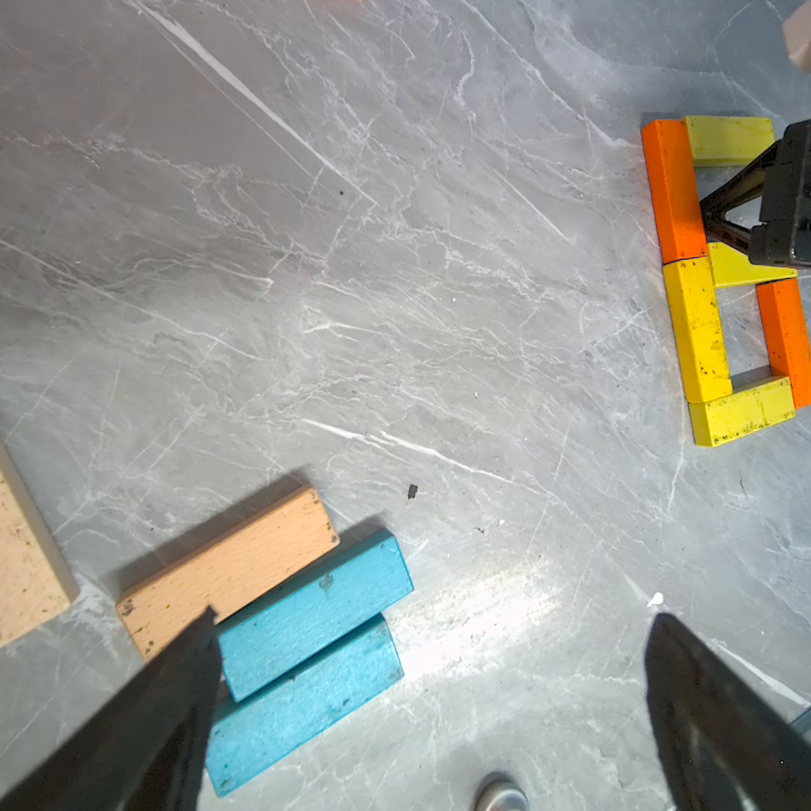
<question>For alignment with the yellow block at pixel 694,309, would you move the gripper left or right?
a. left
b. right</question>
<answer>b.</answer>
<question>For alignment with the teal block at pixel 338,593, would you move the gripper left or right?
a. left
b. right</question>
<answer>a.</answer>
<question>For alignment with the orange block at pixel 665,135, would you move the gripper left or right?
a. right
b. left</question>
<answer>a.</answer>
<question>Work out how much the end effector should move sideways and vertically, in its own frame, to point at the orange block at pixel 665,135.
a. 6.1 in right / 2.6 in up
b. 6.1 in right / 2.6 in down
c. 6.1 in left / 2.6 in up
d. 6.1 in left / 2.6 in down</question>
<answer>a.</answer>
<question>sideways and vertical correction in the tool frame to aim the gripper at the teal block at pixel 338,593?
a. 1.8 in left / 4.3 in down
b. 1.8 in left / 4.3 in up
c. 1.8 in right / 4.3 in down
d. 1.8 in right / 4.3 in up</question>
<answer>a.</answer>
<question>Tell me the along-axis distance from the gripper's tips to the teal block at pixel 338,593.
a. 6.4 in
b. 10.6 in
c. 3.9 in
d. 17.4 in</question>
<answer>c.</answer>
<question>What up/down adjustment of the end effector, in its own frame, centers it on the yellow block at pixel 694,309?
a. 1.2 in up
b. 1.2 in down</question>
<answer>b.</answer>
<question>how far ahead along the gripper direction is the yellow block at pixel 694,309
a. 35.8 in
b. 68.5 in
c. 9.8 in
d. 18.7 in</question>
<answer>c.</answer>
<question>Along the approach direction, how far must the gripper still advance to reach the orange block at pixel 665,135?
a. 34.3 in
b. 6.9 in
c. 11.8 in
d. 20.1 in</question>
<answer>c.</answer>
